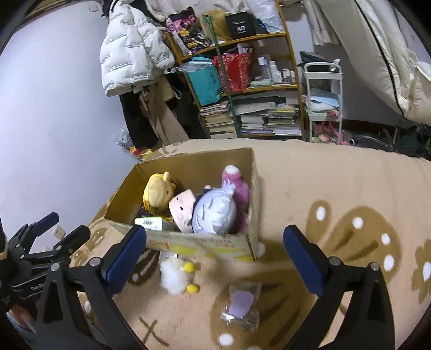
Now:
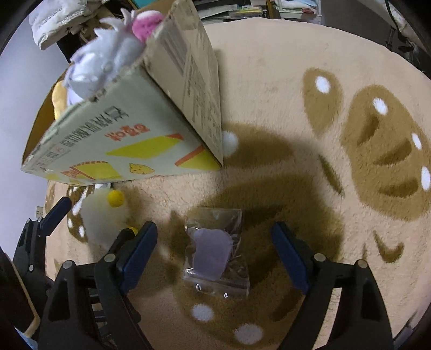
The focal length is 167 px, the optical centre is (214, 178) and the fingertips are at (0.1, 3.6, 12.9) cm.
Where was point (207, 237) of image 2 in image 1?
[240, 295]
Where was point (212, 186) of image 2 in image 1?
[248, 270]
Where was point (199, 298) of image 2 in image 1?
[226, 330]
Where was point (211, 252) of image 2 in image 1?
[241, 303]
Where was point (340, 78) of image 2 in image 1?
[333, 207]
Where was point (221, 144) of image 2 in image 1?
[256, 250]
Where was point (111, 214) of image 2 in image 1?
[184, 275]
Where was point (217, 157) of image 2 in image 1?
[254, 257]
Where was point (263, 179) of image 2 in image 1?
[275, 270]
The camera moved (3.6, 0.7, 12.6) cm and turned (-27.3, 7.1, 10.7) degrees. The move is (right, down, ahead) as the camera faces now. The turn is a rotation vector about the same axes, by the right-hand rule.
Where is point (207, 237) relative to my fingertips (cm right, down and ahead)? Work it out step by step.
Same point in image 1: (240, 295)
Lens distortion: too large to triangulate
Depth by eye ≈ 12.0 cm
Right of the camera ≈ -0.5 cm
Down from the camera ≈ 4.4 cm
From the fingertips = (right, down, depth) − fingertips = (-0.5, 4.4, 12.0) − (0.1, 3.6, 12.9) = (-0.6, 0.8, -0.9) cm
Is that point where the fingertips would close? yes
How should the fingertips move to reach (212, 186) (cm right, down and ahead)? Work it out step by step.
Same point in image 1: (248, 270)
Lens distortion: too large to triangulate
Depth by eye ≈ 13.9 cm
Right of the camera = (x − centre x) × depth ÷ focal length = (212 − 214) × 13.9 ÷ 167 = -0.2 cm
Down from the camera = (y − centre y) × depth ÷ focal length = (186 − 178) × 13.9 ÷ 167 = 0.7 cm
From the fingertips = (right, down, depth) − fingertips = (-0.2, 0.7, 13.9) − (0.1, 3.6, 12.9) = (-0.3, -2.9, 1.0) cm
Is that point where the fingertips would close? no
